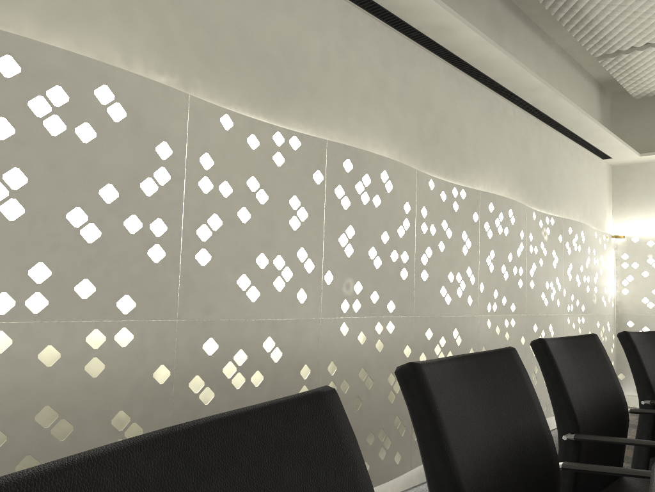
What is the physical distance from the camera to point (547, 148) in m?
3.84

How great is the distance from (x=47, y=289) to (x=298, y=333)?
0.83 m

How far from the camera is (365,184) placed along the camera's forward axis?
235 cm

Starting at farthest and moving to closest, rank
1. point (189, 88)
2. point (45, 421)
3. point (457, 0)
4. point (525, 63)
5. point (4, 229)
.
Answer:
point (525, 63) > point (457, 0) > point (189, 88) > point (45, 421) > point (4, 229)

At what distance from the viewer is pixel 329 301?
2.07 m

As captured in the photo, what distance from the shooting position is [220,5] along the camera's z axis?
1818 mm

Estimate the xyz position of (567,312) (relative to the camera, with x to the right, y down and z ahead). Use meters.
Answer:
(1.65, 0.45, 3.89)

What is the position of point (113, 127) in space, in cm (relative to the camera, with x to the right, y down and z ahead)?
(-55, -30, 146)

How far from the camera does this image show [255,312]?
1781 millimetres

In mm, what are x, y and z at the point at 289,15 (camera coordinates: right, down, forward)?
(-137, -830, 2047)

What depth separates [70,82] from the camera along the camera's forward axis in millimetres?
1374

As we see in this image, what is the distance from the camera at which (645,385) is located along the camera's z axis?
1795 millimetres

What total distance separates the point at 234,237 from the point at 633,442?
117cm

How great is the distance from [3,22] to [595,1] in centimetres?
297

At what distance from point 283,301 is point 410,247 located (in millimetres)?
799

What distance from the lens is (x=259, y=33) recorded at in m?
1.94

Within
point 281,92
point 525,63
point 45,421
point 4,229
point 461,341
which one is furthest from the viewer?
point 525,63

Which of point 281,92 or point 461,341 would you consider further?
point 461,341

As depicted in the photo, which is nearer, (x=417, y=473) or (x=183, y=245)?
(x=183, y=245)

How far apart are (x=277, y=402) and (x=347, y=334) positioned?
168 cm

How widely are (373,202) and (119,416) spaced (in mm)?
1227

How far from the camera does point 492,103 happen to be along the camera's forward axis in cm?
324
